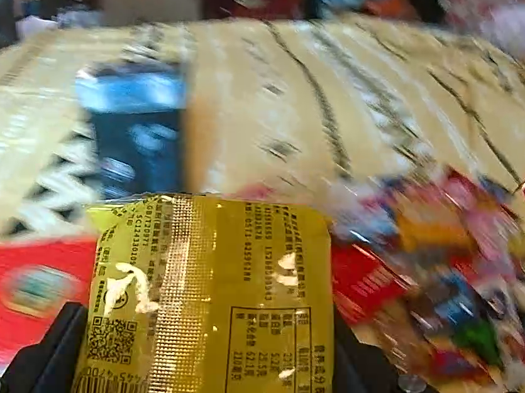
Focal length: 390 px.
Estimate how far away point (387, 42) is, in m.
1.004
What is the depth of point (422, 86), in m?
0.740
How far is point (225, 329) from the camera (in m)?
0.093
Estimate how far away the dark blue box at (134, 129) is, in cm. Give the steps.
Real span: about 8.4 cm
Edges: (94, 134), (182, 124)
Span in pixels = sqrt((182 - 94)^2 + (134 - 124)^2) = 89 px
Distance = focal length * real span / span in pixels = 390 * 8.4 / 89 = 36.8 cm
